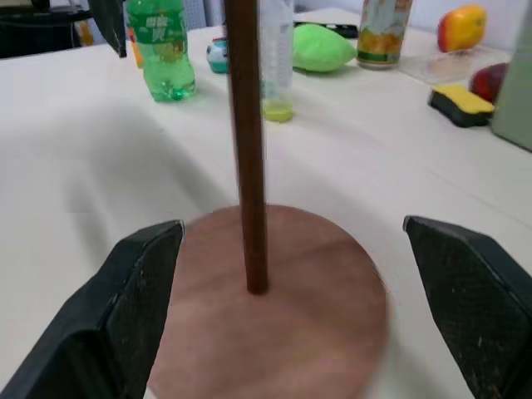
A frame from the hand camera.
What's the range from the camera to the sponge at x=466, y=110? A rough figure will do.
13 inches
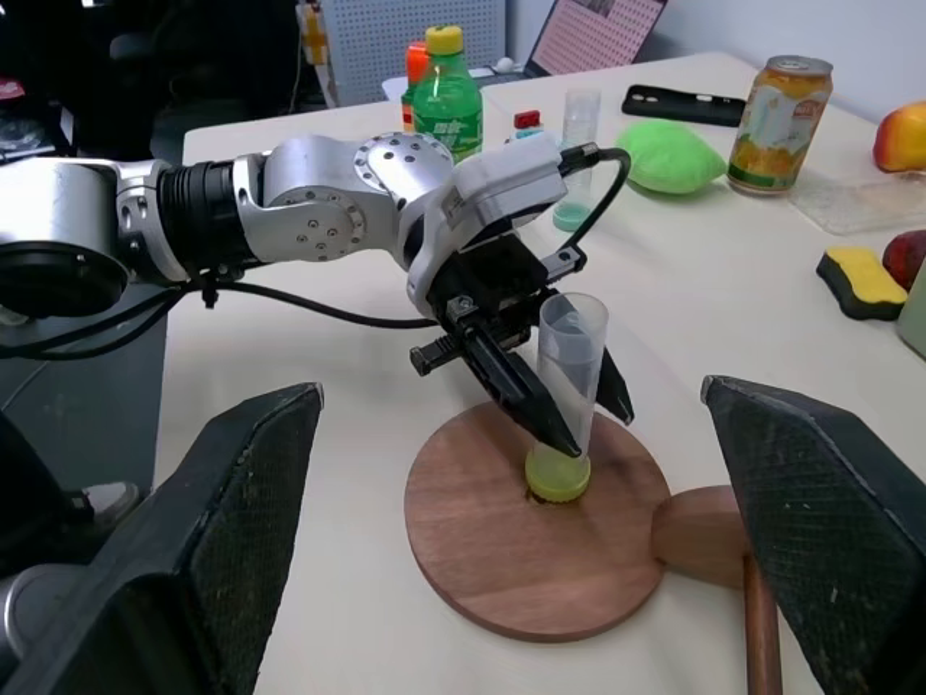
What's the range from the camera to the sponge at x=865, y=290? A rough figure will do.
16 inches
